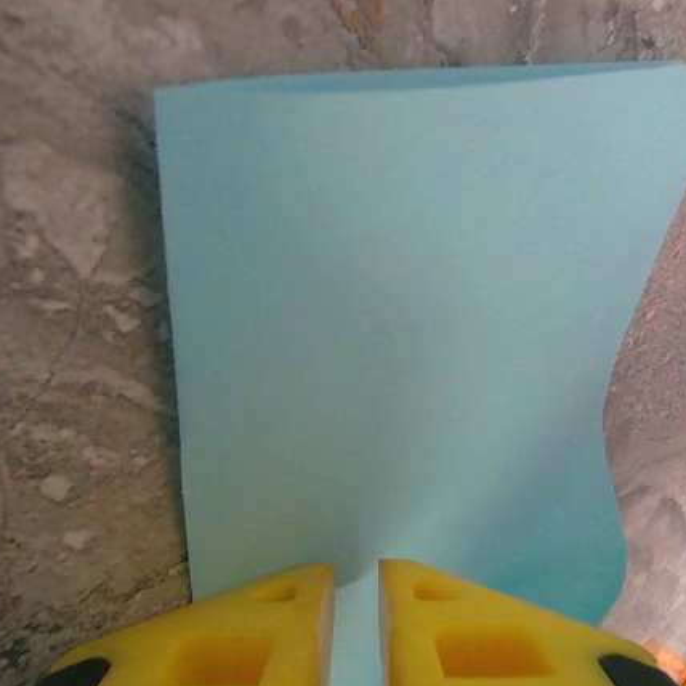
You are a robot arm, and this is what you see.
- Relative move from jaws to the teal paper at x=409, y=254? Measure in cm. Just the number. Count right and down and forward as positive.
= (0.7, -5.0, 0.6)
